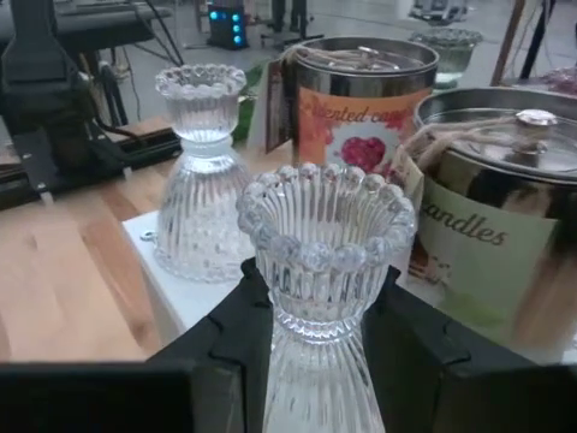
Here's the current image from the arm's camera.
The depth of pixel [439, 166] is 11.5 cm.
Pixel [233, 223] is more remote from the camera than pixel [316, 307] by 10.1 cm.
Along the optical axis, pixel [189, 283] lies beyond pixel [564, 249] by 8.5 cm.
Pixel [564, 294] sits 11.5 cm from the camera.
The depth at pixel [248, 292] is 8.7 cm.
